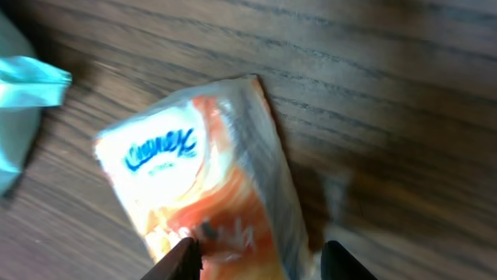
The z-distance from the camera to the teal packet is 10 cm.
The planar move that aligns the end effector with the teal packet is 8 cm to the left and 5 cm up.
